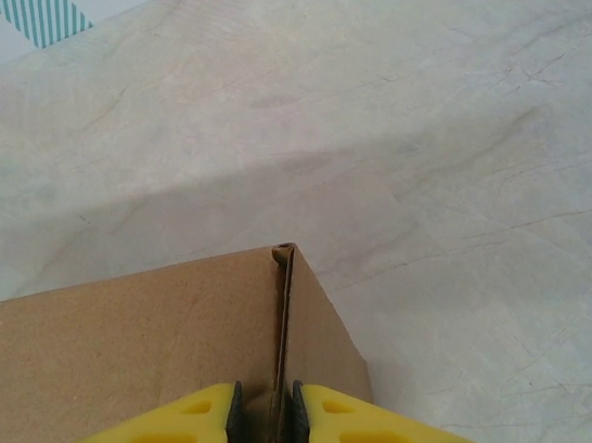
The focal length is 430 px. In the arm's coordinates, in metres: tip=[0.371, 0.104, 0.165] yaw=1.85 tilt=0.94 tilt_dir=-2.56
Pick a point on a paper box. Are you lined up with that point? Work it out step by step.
Paper box: pixel (282, 333)
Spot straight below the gripper: (268, 407)
Offset right in the picture: about 0.004 m
Offset up in the picture: about 0.015 m
Picture right, in the arm's axes = (cos(yaw), sin(yaw)) = (cos(1.85), sin(1.85)) = (-0.276, 0.961)
Picture up, in the arm's axes = (-sin(yaw), cos(yaw)) = (-0.961, -0.276)
Move = offset right * picture right + offset up * picture up = 0.004 * (-0.276, 0.961) + 0.015 * (-0.961, -0.276) = (-0.016, 0.000) m
New position = tip + move = (0.371, 0.104) + (-0.016, 0.000) = (0.355, 0.104) m
Distance to move = sqrt((-0.016)^2 + 0.000^2) = 0.016 m
Lined up (within 0.02 m)? 0.016 < 0.02, so yes
